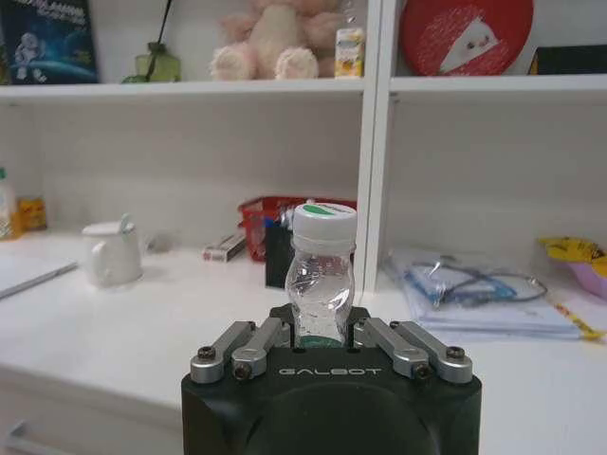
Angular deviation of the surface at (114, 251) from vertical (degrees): 5 deg
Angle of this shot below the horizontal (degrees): 15 deg
